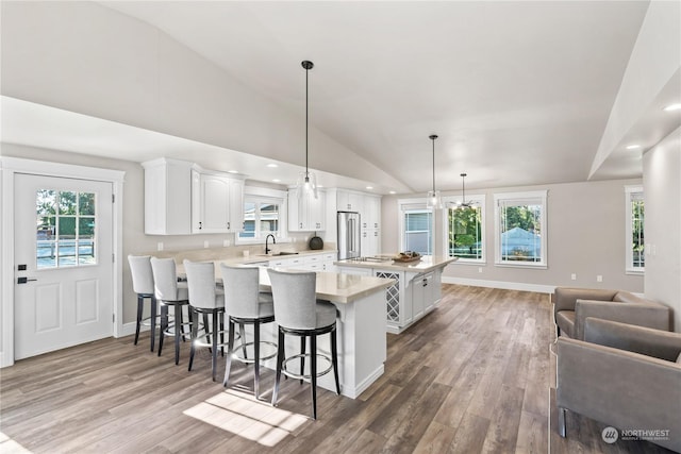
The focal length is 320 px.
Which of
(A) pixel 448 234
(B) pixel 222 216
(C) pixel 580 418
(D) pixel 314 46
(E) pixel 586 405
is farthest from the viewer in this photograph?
(A) pixel 448 234

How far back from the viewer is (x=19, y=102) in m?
2.31

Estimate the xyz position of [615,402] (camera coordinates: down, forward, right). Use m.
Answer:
(1.05, 1.92, 1.64)

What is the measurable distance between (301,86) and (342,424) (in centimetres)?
342

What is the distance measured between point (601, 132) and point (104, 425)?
611 centimetres

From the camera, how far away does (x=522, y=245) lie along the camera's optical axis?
22.6 feet

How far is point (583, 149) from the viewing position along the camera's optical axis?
484cm

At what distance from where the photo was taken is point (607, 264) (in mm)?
6008

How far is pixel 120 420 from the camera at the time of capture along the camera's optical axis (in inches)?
91.6

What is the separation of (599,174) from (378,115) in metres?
3.92

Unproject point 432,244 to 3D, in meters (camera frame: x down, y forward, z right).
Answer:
(0.41, 7.85, 2.24)

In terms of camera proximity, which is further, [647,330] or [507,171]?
[507,171]

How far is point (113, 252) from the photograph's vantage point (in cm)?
403

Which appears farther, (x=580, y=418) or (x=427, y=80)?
(x=427, y=80)

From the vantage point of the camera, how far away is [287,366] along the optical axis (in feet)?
10.0

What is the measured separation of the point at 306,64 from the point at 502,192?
546 cm

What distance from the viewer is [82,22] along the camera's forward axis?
2.57 metres

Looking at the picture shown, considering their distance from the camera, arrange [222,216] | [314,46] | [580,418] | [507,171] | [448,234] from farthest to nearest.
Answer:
[448,234]
[507,171]
[222,216]
[314,46]
[580,418]

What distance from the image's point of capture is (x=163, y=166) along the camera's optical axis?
4059 mm

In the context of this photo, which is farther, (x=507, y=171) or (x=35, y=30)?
(x=507, y=171)

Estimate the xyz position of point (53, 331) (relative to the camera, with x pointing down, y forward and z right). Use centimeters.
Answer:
(116, 359, -319)

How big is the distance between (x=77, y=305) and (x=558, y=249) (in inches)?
313

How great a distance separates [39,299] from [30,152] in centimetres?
157
